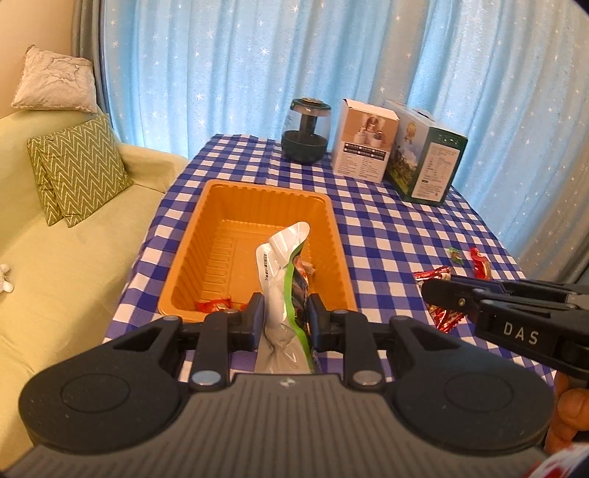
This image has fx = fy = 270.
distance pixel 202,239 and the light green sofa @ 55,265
29.6 in

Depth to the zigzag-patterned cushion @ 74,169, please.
32.2 in

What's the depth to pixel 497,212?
34.8 in

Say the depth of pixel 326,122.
26.9 in

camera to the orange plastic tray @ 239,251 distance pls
16.9 in

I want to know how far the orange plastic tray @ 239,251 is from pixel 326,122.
17.6 in

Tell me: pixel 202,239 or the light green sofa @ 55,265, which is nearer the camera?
pixel 202,239

